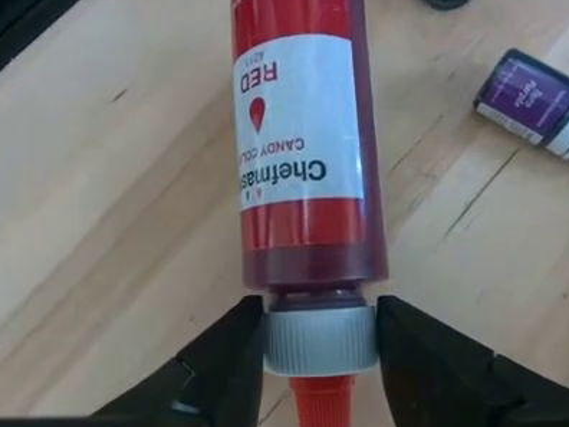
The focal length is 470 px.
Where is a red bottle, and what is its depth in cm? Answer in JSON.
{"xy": [313, 243], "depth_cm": 9.6}
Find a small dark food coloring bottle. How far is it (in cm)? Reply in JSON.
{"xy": [543, 107], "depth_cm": 12.1}
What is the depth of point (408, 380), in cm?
9.2
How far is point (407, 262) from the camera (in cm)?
12.9
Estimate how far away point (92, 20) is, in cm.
16.4
